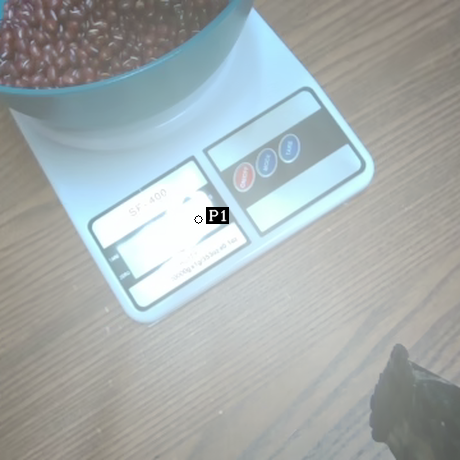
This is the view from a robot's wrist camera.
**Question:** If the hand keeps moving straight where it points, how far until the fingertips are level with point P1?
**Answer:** Approximately 12.6 cm.

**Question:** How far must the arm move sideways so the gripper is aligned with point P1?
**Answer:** Right by 0.6 cm.

